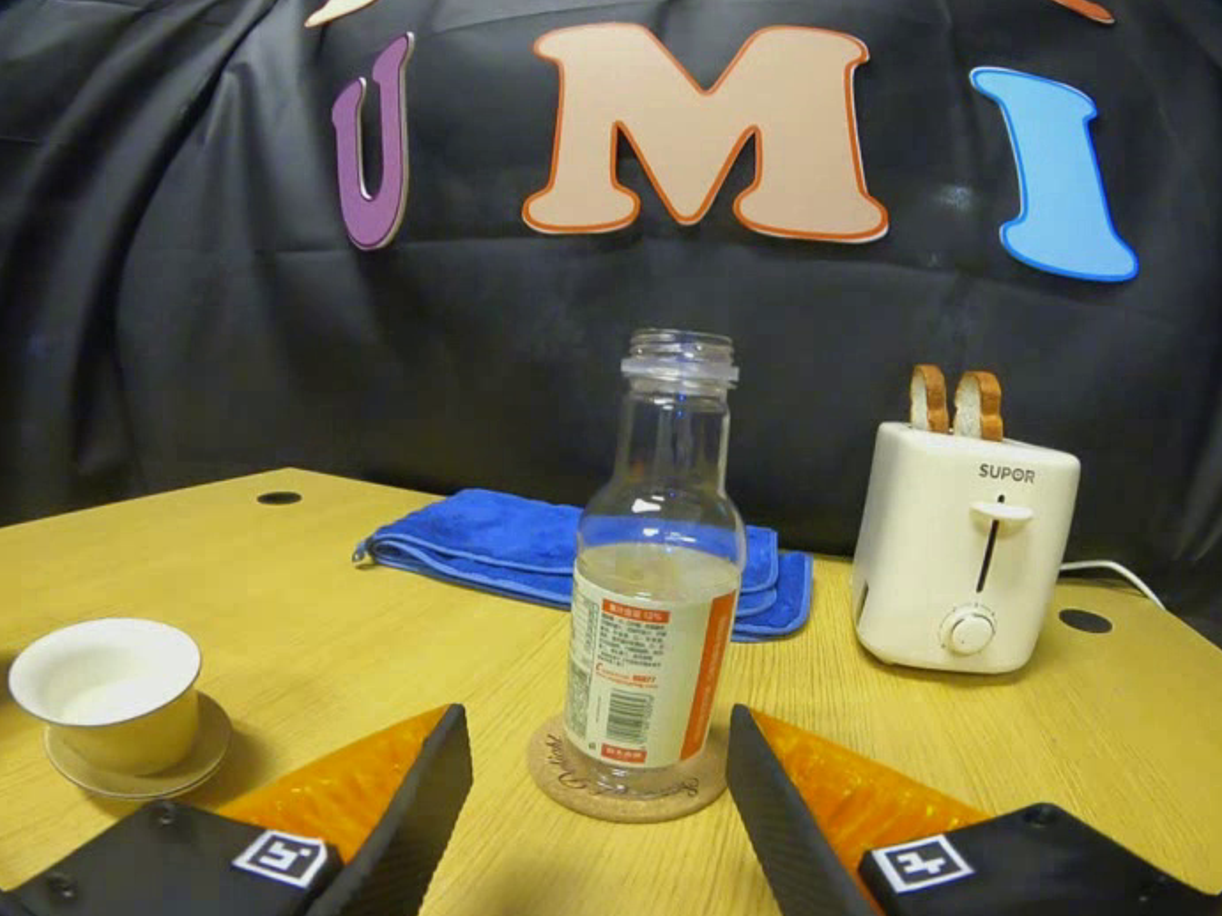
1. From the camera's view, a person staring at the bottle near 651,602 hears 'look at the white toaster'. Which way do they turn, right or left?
right
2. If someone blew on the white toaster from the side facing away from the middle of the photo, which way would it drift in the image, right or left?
left
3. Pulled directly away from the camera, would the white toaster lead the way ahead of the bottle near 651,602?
yes
